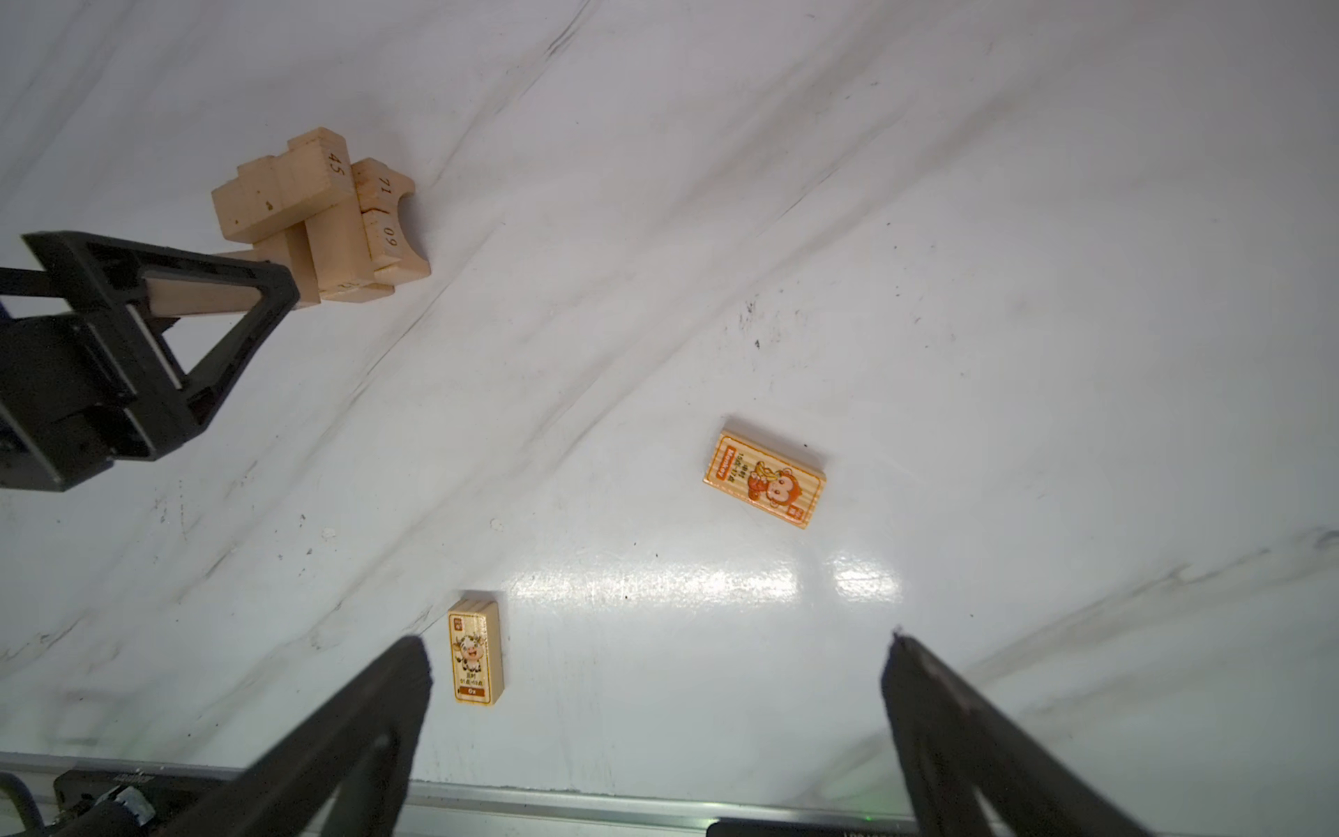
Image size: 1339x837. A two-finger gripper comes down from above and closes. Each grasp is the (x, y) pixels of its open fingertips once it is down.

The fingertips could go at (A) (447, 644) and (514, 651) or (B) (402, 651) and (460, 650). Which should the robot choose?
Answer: A

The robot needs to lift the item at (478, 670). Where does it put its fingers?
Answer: [[442, 643], [520, 649]]

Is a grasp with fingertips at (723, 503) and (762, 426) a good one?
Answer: Yes

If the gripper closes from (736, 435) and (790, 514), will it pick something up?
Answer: No

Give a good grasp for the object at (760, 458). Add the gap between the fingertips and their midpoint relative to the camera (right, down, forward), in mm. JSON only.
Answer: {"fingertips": [[746, 517], [781, 430]], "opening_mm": 51, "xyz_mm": [61, 40, 263]}

